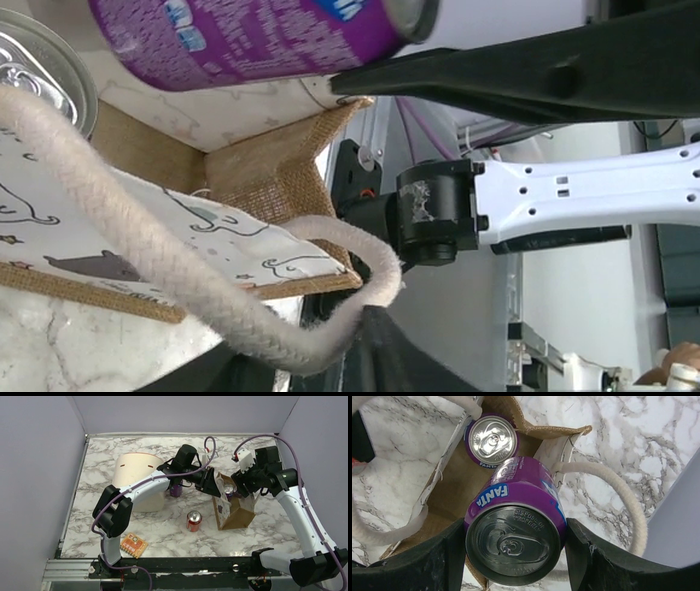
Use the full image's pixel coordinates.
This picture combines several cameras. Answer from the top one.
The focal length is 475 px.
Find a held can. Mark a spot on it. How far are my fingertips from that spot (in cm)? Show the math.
Where the fingertips would meet: pixel (319, 314), depth ≈ 14.9 cm
Held can: pixel (253, 16), depth ≈ 13.6 cm
Ahead = object depth - fingertip depth = 13.6 - 14.9 = -1.3 cm
Right of the fingertips ≈ -1.8 cm
Down from the fingertips ≈ -8.8 cm
Distance = sqrt(ahead^2 + right^2 + down^2) = sqrt((-1.3)^2 + (-1.8)^2 + (-8.8)^2) = 9.1 cm
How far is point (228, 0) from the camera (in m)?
0.14
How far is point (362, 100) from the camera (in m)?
0.26
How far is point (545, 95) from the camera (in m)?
0.12
